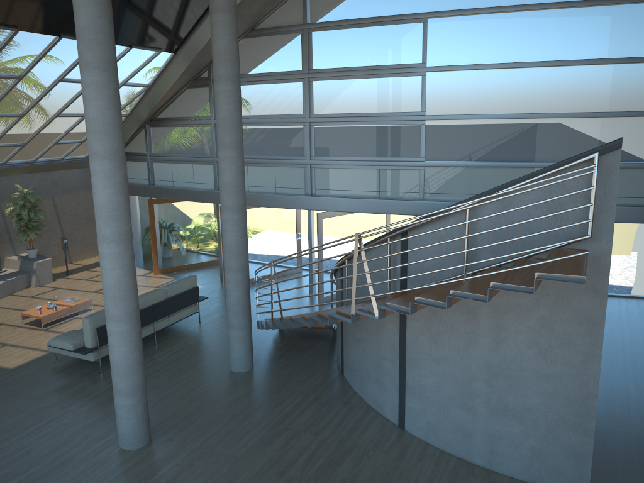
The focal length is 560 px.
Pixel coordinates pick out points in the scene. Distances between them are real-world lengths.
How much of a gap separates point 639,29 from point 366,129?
5009 mm

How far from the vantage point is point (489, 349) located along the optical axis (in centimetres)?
595

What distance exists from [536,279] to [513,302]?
1.47 meters

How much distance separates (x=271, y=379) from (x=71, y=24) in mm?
6358

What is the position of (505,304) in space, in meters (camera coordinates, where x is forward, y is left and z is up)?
(5.76, -1.89, -0.65)

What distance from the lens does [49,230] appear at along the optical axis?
49.5 ft

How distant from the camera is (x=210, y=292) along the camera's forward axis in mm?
12921

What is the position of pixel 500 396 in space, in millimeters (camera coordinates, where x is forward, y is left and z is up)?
(5969, -1915, -1659)

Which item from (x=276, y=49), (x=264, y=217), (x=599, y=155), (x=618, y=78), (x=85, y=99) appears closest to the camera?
(x=599, y=155)

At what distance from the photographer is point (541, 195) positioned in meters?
5.36

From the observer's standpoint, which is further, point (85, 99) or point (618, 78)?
point (618, 78)

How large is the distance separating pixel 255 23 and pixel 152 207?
5.25 metres

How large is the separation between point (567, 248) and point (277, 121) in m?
8.10

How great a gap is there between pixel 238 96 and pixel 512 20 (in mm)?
5329

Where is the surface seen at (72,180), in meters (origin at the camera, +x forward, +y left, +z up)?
(15.62, 7.00, 1.72)

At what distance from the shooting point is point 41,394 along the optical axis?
26.8 ft

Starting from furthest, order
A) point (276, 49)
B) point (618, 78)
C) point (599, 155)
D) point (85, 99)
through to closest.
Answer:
point (276, 49) → point (618, 78) → point (85, 99) → point (599, 155)

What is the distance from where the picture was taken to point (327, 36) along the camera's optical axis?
36.8 feet

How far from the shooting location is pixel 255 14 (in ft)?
37.5

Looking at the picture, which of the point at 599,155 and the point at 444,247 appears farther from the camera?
the point at 444,247

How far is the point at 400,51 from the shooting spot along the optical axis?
10697mm

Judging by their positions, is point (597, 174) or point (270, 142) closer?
point (597, 174)

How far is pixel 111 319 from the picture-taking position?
6.38 metres
